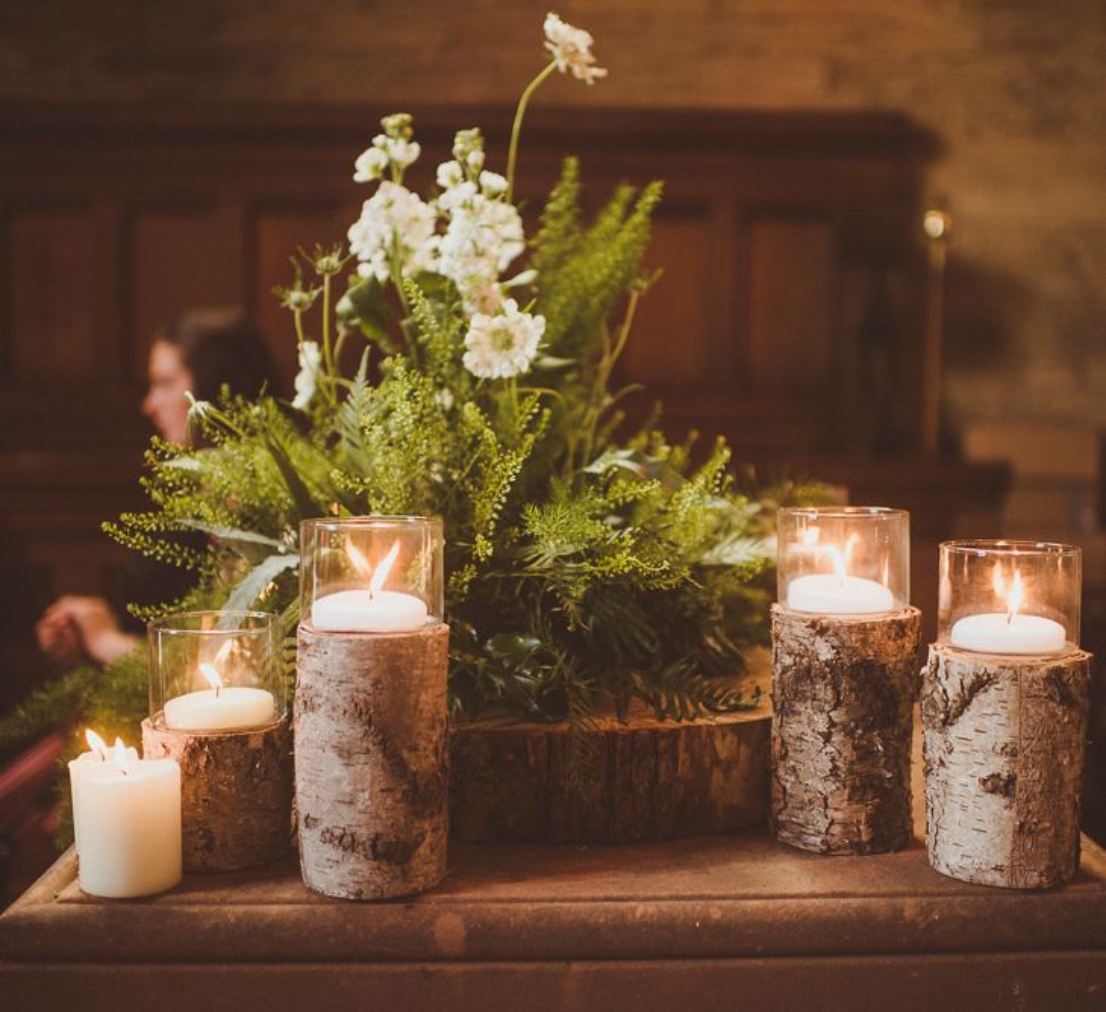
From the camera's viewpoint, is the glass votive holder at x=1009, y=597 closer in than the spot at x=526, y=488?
yes

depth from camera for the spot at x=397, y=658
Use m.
roughly 1.174 m

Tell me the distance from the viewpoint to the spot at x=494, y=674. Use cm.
roughly 131.0 cm

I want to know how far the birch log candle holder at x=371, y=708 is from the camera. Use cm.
roughly 117.2 cm

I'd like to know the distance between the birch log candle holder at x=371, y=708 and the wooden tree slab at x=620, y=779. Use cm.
roughly 21.7 cm

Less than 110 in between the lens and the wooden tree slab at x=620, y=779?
yes

